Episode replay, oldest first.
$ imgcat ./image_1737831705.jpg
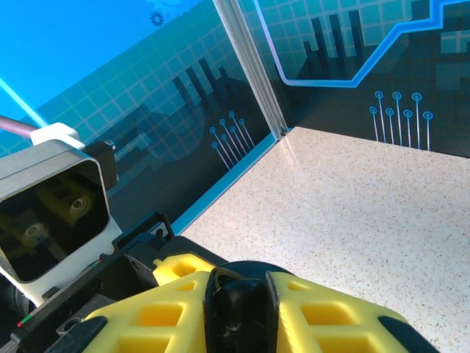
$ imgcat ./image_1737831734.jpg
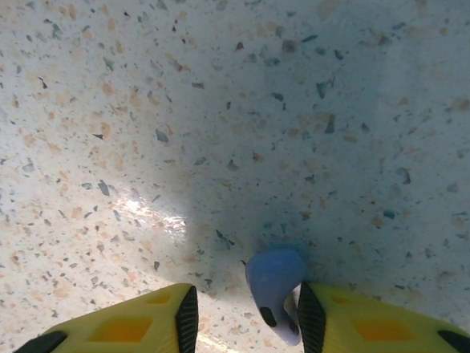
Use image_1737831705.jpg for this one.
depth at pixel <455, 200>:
48.7 cm
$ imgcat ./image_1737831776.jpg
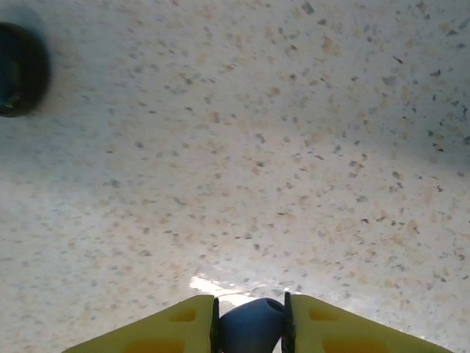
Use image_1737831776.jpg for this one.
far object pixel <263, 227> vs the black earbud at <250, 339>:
pixel <263, 227>
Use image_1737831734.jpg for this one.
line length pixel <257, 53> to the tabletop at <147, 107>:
3.3 cm
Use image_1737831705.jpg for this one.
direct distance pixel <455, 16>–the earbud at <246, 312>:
54.0 cm
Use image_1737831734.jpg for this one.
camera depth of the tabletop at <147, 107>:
8.6 cm
